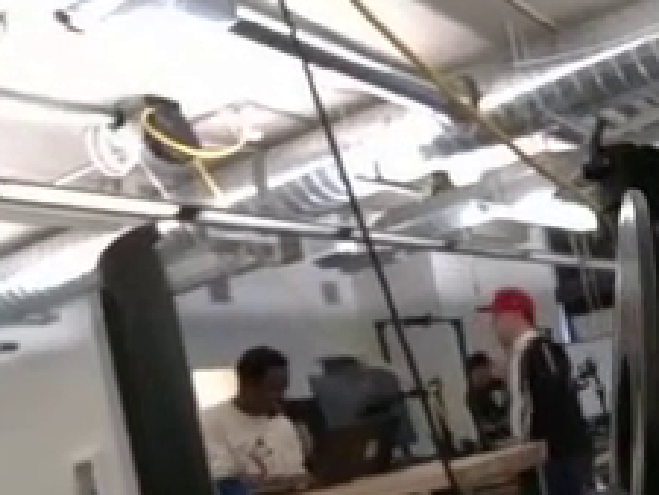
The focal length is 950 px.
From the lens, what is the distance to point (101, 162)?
15.712ft

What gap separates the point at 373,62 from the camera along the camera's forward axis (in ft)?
14.357

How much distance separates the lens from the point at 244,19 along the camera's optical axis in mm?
3806

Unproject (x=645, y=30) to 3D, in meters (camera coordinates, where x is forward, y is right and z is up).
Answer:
(4.305, 1.449, 1.010)

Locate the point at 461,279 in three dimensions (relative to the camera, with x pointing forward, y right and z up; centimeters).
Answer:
(525.6, 73.1, -17.4)

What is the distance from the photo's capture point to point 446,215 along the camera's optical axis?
5287 mm

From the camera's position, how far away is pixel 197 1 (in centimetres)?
355.2

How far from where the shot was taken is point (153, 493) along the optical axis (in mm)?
1893

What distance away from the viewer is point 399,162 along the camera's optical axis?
524.5cm

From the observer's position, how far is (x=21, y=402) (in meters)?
5.287

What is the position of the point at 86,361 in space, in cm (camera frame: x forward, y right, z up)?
(522.4, -119.7, -59.9)

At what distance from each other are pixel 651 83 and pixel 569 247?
1.086 m

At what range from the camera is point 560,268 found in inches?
204.76
